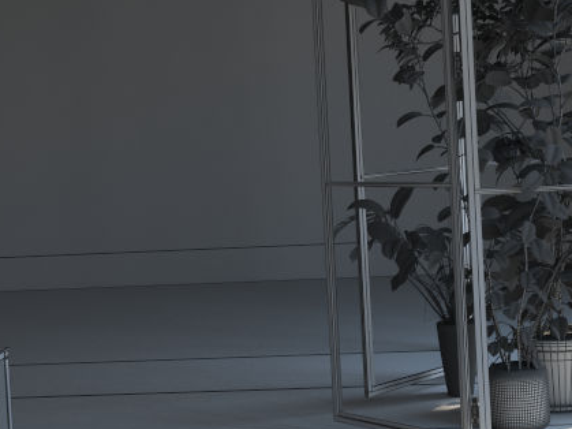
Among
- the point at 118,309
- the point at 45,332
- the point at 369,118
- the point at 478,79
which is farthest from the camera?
the point at 369,118

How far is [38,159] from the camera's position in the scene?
37.2 feet

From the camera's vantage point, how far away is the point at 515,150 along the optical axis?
6.25m

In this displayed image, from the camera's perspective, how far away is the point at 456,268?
501cm

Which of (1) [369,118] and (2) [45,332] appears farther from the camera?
(1) [369,118]

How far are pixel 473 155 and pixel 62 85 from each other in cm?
698

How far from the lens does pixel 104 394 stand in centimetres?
687

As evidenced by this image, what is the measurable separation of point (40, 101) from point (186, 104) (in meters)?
1.36

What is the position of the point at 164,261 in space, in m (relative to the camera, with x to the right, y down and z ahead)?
(-1.10, 0.43, 11.24)

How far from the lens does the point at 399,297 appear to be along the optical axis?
9.65 metres

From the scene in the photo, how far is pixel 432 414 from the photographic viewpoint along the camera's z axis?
591cm

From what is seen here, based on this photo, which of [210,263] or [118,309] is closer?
[118,309]

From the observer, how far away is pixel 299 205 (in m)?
11.0

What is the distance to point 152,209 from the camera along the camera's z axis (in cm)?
1122

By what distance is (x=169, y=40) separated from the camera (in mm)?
11057

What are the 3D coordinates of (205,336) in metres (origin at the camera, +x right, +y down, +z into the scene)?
(-0.55, 0.84, 8.45)

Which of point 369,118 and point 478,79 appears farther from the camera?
point 369,118

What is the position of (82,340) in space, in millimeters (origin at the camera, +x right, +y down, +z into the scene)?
(-1400, 870, 8602)

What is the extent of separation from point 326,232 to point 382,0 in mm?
1236

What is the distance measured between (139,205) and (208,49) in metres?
1.56

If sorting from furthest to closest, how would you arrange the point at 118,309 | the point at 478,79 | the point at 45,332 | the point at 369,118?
the point at 369,118 > the point at 118,309 > the point at 45,332 > the point at 478,79

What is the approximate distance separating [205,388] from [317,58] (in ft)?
7.22

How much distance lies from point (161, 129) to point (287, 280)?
1.79m
